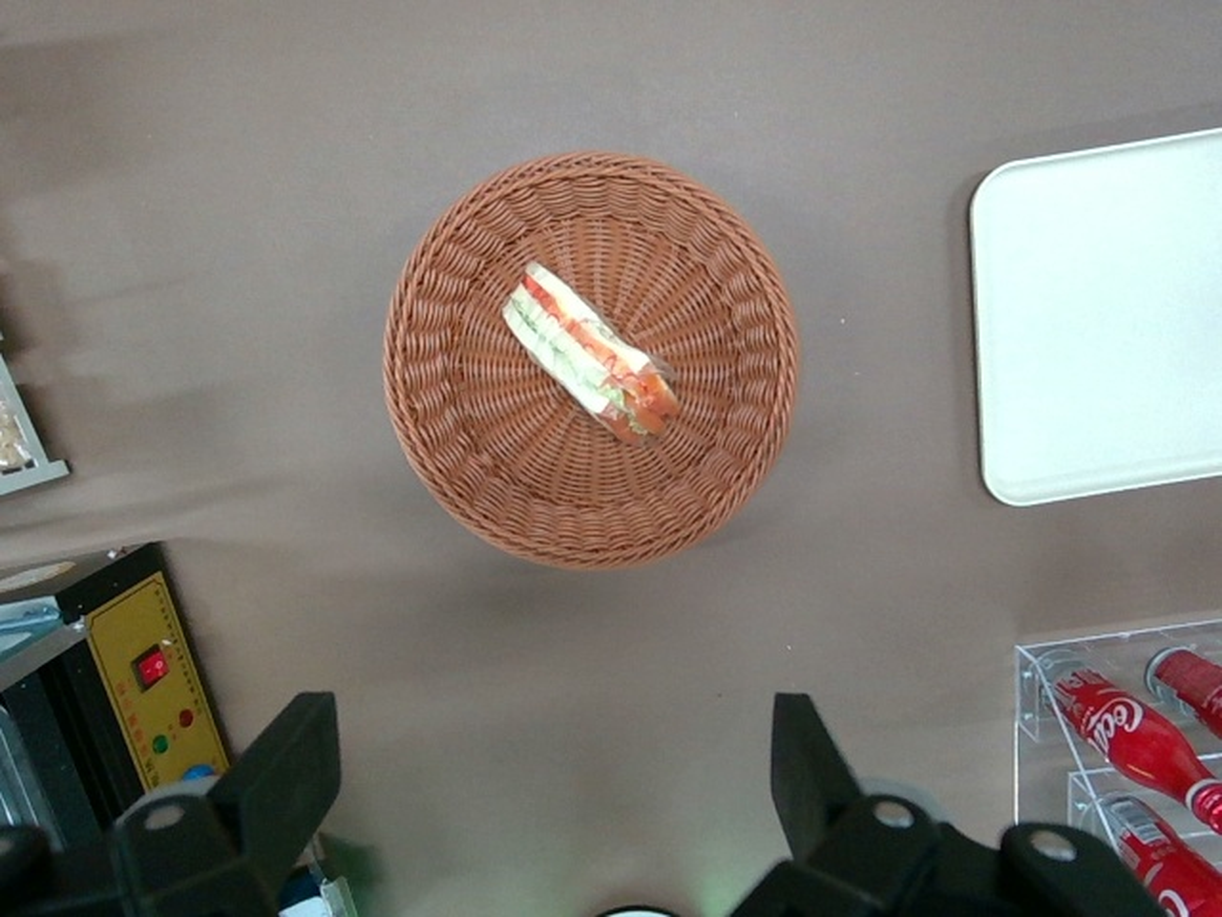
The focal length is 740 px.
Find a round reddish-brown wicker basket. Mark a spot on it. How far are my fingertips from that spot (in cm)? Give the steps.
Where the fingertips would meet: at (561, 705), depth ~ 16.3 cm
Round reddish-brown wicker basket: at (440, 440), depth ~ 55.5 cm
Ahead = object depth - fingertip depth = 55.5 - 16.3 = 39.2 cm
Right of the fingertips ~ -12.0 cm
Down from the fingertips ~ -7.3 cm
Distance = sqrt(ahead**2 + right**2 + down**2) = sqrt(39.2**2 + (-12.0)**2 + (-7.3)**2) = 41.6 cm
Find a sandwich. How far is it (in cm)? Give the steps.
Location: (587, 352)
Opposite edges: (564, 384), (611, 329)
Span in the image = sqrt((611 - 564)**2 + (384 - 329)**2) = 72 px
Actual span ~ 4.6 cm
Distance from the camera = focal length * actual span / span in the image = 740 * 4.6 / 72 = 47.3 cm
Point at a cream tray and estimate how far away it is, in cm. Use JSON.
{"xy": [1098, 316], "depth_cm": 57.4}
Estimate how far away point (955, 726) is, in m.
0.654
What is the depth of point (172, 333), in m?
0.570
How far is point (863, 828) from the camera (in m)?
0.102
